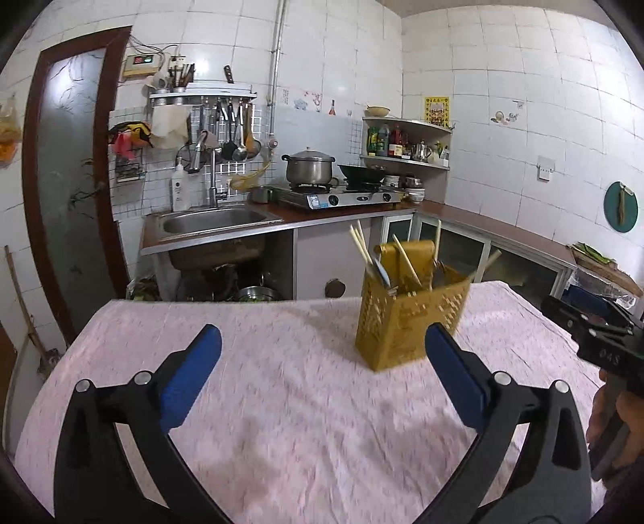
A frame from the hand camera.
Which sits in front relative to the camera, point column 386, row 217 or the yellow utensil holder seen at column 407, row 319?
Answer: the yellow utensil holder seen at column 407, row 319
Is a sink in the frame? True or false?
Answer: true
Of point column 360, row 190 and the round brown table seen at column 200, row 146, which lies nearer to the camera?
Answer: No round brown table in view, so I can't say.
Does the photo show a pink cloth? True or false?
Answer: true
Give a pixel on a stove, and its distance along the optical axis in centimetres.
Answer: column 342, row 196, 122.9 centimeters
